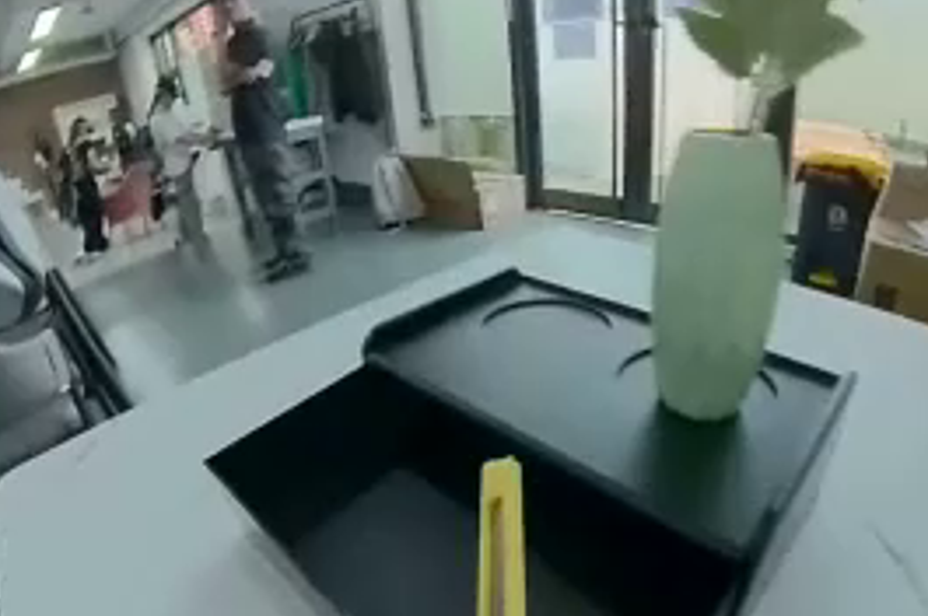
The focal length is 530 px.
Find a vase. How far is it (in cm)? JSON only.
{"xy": [716, 260], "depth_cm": 20.1}
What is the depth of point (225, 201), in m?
3.965
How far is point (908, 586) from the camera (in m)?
0.223
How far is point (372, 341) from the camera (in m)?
0.317
